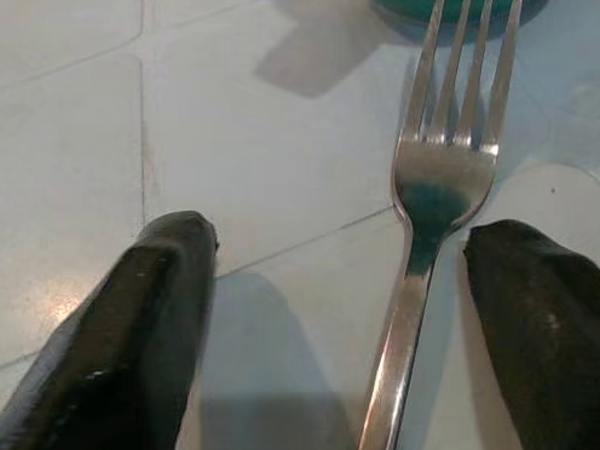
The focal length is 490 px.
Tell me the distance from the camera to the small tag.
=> I can't see the small tag here.
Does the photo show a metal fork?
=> Yes.
